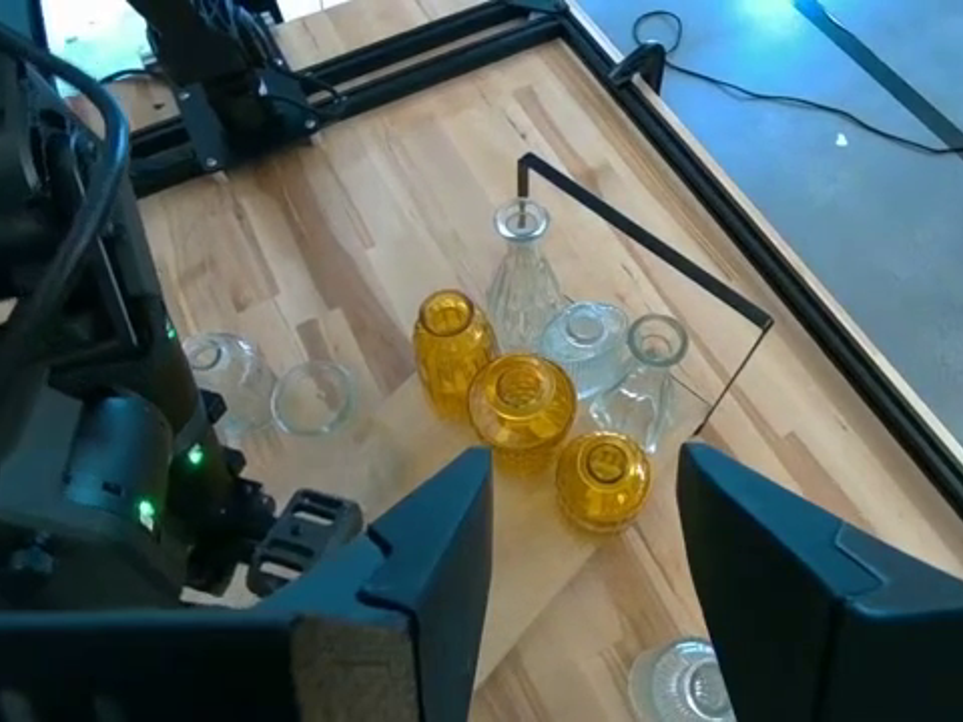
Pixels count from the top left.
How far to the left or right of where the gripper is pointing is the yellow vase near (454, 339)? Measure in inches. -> 2.3 in left
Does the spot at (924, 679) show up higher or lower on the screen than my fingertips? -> lower
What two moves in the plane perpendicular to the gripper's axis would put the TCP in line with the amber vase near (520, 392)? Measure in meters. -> 0.015 m left; 0.110 m down
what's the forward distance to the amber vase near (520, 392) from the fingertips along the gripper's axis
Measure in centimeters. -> 28.9 cm
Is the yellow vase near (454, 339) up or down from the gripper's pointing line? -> down
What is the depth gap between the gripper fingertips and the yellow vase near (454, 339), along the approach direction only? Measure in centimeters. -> 30.9 cm
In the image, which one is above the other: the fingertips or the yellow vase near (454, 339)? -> the yellow vase near (454, 339)
